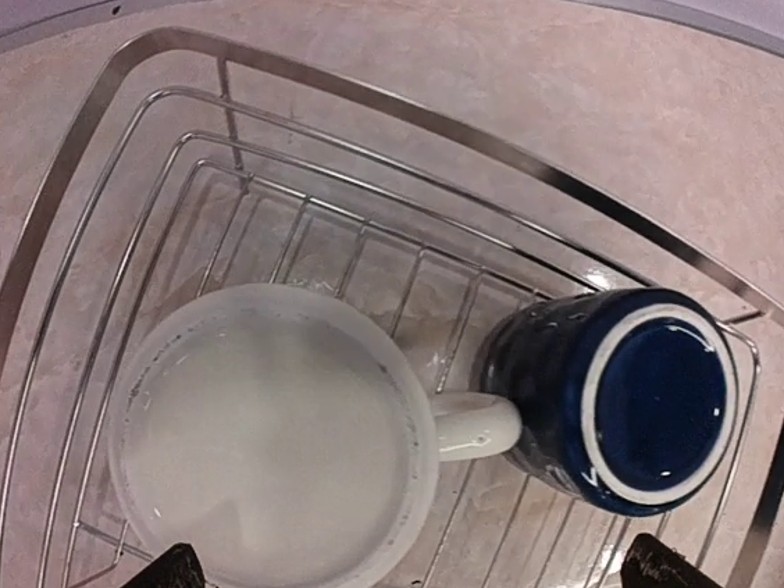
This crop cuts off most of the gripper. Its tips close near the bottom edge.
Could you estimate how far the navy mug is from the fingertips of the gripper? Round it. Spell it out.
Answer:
Four inches
